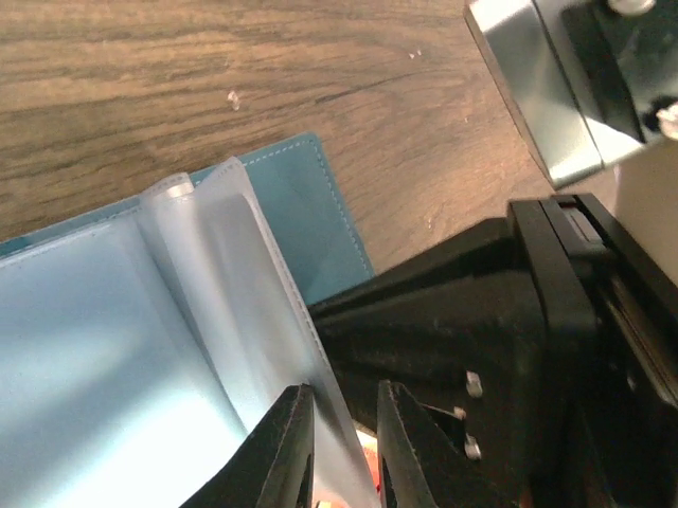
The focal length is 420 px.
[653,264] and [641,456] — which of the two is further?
[653,264]

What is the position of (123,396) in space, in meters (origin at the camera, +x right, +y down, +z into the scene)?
(-0.062, 0.039, 0.116)

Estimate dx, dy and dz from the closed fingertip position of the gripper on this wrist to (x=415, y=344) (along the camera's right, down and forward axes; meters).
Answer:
(0.017, -0.014, 0.004)

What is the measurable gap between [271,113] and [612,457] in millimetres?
145

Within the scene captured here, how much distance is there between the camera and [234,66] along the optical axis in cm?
14.8

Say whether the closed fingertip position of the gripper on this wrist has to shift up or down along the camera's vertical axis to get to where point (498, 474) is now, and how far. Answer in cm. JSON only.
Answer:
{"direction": "down", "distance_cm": 1.8}

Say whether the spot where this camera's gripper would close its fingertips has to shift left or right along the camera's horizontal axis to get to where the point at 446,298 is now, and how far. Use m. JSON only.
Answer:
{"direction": "right", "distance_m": 0.023}

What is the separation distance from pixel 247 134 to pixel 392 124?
85 mm

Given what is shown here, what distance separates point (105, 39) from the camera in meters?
0.120

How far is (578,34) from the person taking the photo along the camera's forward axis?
0.220 ft

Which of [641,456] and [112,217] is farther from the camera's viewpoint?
[112,217]

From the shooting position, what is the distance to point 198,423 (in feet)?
0.427

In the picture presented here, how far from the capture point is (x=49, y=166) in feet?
0.354

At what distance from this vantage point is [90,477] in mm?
109

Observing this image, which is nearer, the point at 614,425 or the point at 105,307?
the point at 614,425

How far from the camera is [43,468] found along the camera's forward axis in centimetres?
10.3

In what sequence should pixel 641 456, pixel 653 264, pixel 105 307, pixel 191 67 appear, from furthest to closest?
1. pixel 191 67
2. pixel 105 307
3. pixel 653 264
4. pixel 641 456

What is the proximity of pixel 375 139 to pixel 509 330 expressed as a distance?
0.450 ft

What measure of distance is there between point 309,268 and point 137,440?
0.081 metres

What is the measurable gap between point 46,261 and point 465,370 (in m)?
0.108

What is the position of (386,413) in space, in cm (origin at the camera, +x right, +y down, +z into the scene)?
(0.8, 3.1, 8.1)

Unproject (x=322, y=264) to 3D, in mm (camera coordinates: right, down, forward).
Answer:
(-8, 3, 169)

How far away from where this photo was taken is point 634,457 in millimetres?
71

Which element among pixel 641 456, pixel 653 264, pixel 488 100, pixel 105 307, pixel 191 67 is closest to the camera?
pixel 641 456

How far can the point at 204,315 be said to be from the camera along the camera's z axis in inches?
5.03

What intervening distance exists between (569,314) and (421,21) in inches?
8.32

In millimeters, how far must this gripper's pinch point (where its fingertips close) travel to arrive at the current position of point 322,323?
30
